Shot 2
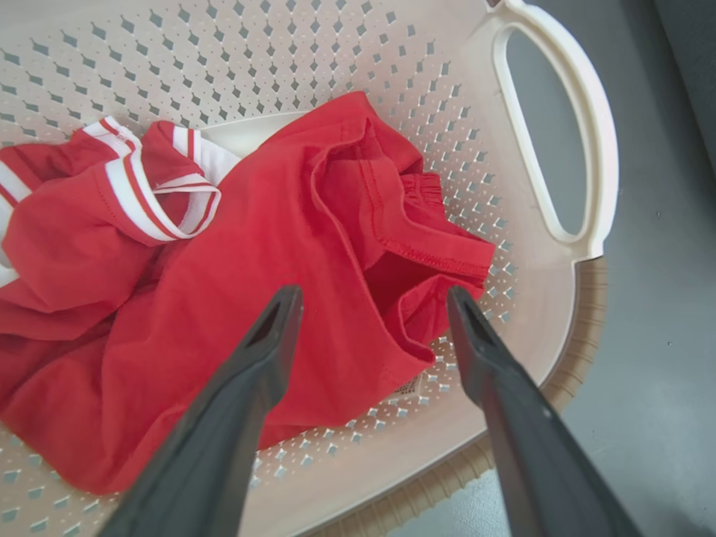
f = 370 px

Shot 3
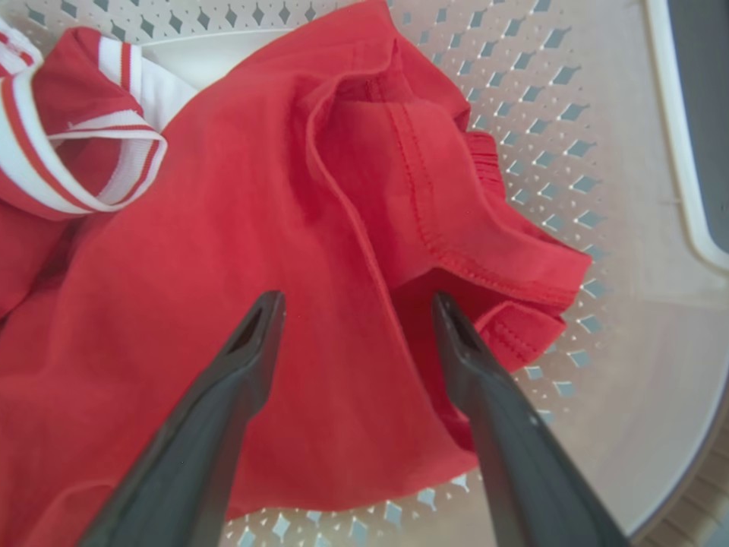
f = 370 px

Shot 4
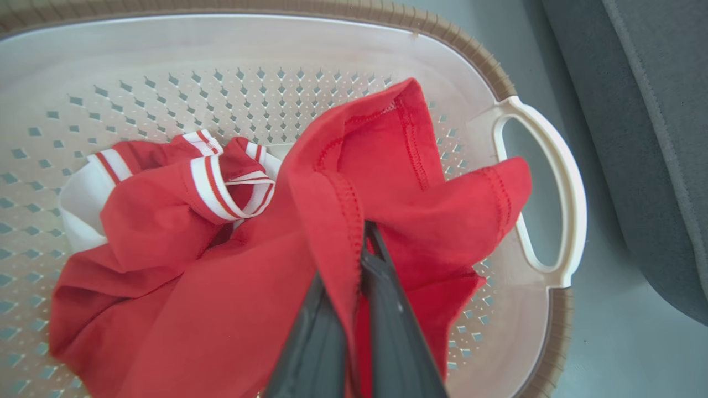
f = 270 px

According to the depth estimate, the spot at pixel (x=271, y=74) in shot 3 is 13.4 cm from the camera.
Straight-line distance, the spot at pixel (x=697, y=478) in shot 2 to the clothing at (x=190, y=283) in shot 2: 52.1 cm.
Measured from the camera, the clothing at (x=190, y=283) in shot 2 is 19.1 cm away.
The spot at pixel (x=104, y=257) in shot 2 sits 18.3 cm from the camera.
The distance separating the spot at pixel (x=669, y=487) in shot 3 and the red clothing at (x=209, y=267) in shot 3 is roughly 15.2 cm.
